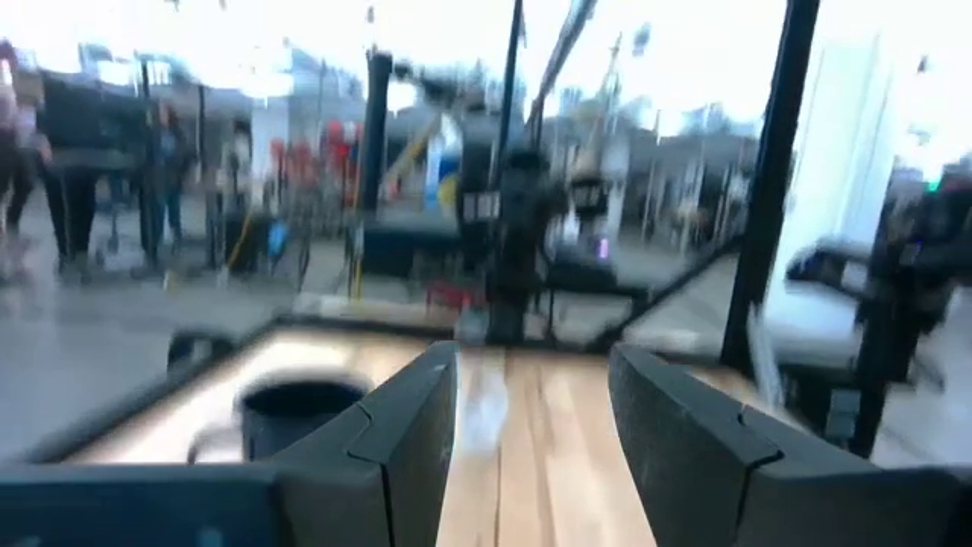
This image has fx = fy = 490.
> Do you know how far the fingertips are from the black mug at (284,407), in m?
Something like 0.32 meters.
